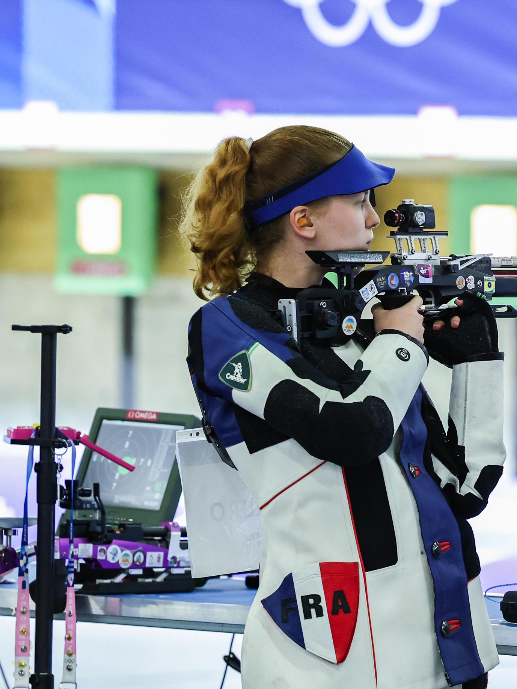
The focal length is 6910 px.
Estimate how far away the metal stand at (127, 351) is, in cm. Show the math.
Opposite edges: (127, 295), (127, 407)
Real size ≈ 32.8 cm
Size in the image = 407 - 295 = 112 px
Distance from the camera = focal length × real size / size in the image = 6910 × 32.8 / 112 = 2023.6 cm
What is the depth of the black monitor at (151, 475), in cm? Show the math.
Opposite edges: (79, 485), (198, 419)
Real size ≈ 23.5 cm
Size in the image = √((198 - 79)² + (485 - 419)²) = 136 px
Distance from the camera = focal length × real size / size in the image = 6910 × 23.5 / 136 = 1194.0 cm
